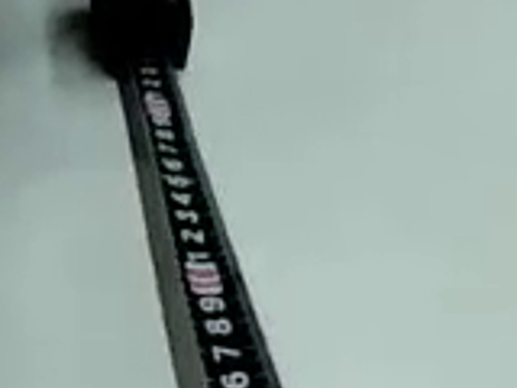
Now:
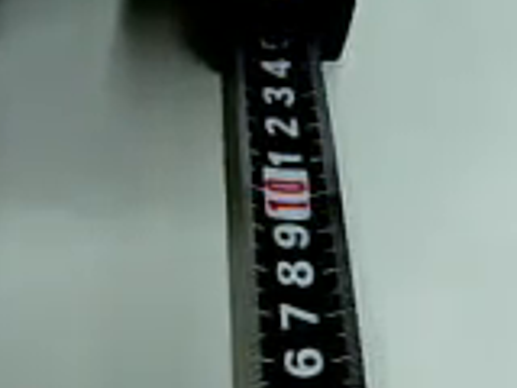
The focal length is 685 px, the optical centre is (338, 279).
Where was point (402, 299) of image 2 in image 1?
[230, 157]
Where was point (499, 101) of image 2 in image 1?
[279, 74]
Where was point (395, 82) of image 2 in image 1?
[219, 70]
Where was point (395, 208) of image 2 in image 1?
[223, 121]
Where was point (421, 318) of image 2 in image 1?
[242, 164]
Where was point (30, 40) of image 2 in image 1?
out of view
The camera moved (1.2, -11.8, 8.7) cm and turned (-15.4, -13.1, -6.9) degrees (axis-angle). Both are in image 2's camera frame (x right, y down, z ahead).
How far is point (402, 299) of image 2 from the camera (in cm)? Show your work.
Match in image 1: (230, 157)
Lens distortion: small
Corrected for the turn = (230, 157) rotated by (15.4, 13.1, 6.9) degrees = (414, -50)
Parallax in y = -50 − 299 = -349 px
Pixels from centre = -50 − 279 = -329 px
Depth = (focal length × move down − pixels from centre × move ahead) ÷ parallax = (685 × (-11.8) − (-329) × 8.7) ÷ (-349) = (-8083 − (-2862.3)) ÷ (-349) = -5220.7 ÷ (-349) = 15.0 cm
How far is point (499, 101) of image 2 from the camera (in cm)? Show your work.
Match in image 1: (279, 74)
Lens distortion: too large to triangulate
Depth by eye ≈ 16.6 cm
